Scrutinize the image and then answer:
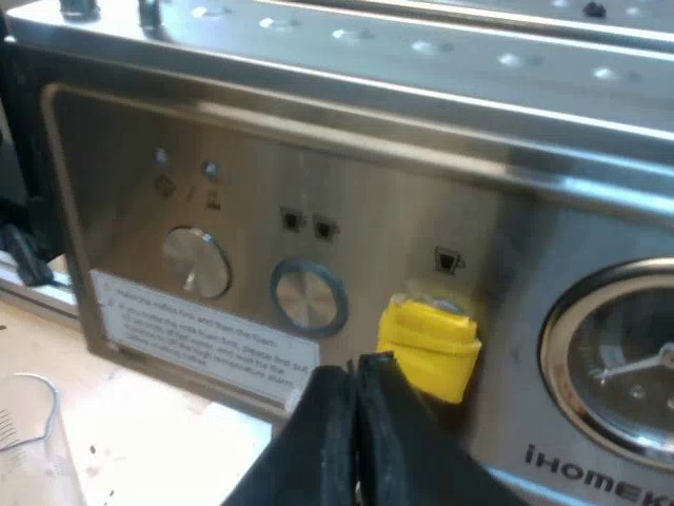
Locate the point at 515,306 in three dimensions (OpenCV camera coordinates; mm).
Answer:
(33, 8, 125)

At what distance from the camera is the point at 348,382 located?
105mm

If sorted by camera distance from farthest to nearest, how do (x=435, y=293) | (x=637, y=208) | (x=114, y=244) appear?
1. (x=114, y=244)
2. (x=435, y=293)
3. (x=637, y=208)

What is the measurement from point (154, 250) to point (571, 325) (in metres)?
0.10

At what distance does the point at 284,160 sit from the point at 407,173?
2.5 centimetres

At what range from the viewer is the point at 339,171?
0.12 m

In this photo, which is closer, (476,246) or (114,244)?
(476,246)

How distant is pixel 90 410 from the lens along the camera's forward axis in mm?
480

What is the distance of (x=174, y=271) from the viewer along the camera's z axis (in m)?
0.15

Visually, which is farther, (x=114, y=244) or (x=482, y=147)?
(x=114, y=244)

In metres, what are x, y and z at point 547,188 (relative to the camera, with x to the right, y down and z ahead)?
(0.035, -0.013, 0.112)

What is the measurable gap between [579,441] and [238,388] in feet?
0.27

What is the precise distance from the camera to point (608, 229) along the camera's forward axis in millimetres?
111

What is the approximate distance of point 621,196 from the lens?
0.356ft

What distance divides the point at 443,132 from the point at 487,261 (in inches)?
1.02

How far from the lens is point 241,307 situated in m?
0.15

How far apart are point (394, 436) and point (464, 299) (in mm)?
49

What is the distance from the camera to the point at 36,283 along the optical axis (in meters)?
0.56

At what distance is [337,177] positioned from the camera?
12.6cm

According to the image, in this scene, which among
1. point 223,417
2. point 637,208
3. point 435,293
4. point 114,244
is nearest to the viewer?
point 637,208

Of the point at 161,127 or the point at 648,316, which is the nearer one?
the point at 648,316

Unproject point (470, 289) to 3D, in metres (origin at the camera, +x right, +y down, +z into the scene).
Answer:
(0.024, 0.005, 0.126)
